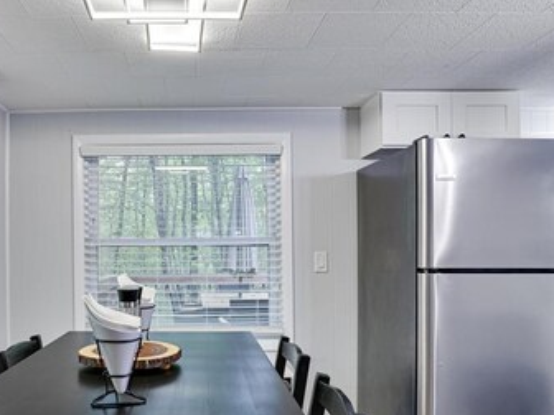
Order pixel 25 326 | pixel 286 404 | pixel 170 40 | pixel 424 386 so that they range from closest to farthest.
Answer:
pixel 286 404, pixel 170 40, pixel 424 386, pixel 25 326

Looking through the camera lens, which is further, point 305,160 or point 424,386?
point 305,160

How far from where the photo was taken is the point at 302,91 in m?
3.19

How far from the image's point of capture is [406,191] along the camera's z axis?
273cm

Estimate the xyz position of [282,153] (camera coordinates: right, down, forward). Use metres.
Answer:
(0.02, -0.34, 3.52)

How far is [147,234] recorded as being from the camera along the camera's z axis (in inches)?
134

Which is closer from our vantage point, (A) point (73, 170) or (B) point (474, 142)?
(B) point (474, 142)

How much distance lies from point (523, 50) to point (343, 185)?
1251mm

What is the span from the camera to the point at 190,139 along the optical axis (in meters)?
3.42

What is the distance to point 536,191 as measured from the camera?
2621 mm

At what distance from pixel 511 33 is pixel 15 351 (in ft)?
7.80

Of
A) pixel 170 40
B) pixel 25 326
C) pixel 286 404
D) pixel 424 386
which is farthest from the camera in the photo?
pixel 25 326

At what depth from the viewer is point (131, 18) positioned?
5.83 ft

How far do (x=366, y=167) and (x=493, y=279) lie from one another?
110cm

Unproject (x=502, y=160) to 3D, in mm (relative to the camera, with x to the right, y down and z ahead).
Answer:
(980, -199, 2610)

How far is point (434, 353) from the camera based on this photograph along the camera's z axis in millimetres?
2513

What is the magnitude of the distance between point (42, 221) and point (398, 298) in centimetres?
220

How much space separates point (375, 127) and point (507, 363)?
1456 millimetres

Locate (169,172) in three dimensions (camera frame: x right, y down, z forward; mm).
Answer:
(-711, -228, 3438)

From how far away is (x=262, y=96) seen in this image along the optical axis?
3257 millimetres

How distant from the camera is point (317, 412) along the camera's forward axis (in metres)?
1.58

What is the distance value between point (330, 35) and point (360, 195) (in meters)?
1.35

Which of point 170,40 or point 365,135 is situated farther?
point 365,135
